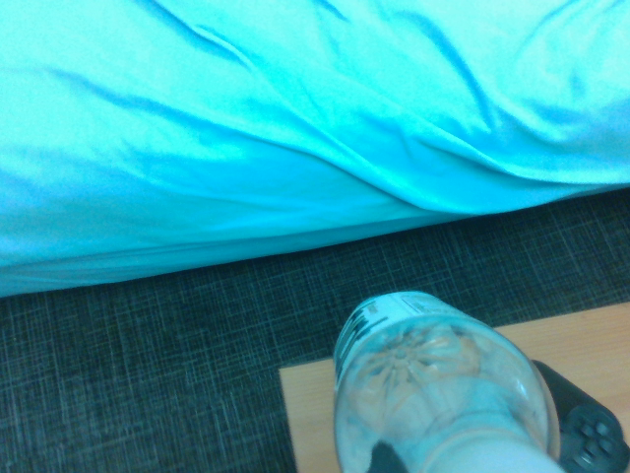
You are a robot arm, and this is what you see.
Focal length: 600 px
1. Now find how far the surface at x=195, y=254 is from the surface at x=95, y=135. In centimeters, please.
25.2 centimeters
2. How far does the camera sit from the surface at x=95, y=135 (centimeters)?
57.4 centimeters
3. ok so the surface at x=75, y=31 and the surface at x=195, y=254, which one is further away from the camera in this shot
the surface at x=195, y=254
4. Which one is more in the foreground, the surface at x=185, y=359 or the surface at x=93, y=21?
the surface at x=93, y=21
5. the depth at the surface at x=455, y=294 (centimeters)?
102.2 centimeters
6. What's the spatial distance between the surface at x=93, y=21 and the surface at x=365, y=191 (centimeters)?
33.3 centimeters
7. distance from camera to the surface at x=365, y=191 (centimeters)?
68.4 centimeters
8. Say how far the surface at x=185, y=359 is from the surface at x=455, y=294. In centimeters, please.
46.4 centimeters
